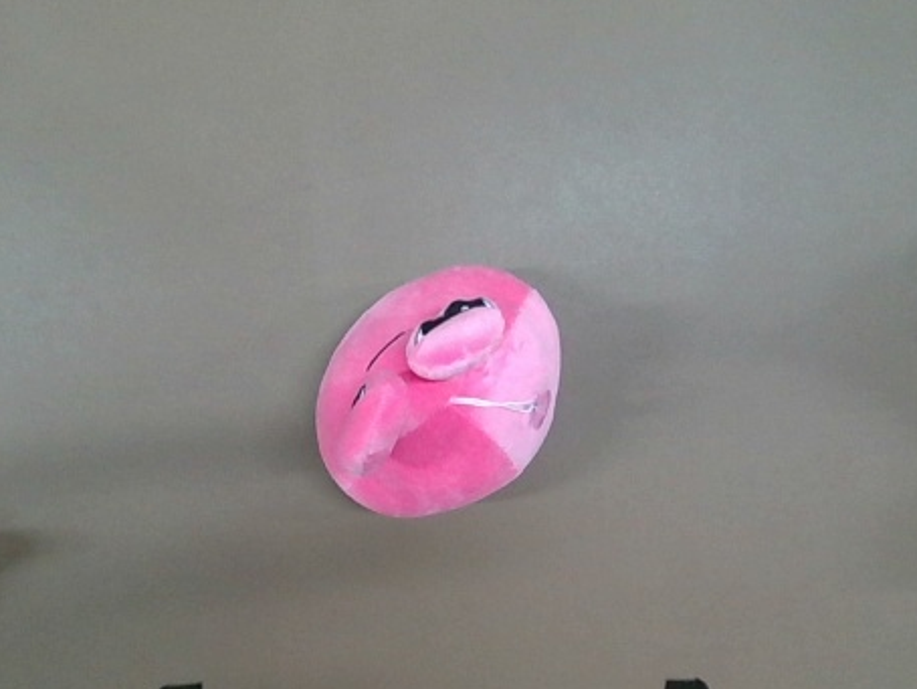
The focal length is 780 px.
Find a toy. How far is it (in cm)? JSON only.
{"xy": [439, 386], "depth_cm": 45.5}
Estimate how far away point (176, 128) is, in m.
0.59
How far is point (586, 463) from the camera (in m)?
0.63
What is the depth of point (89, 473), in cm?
62.8
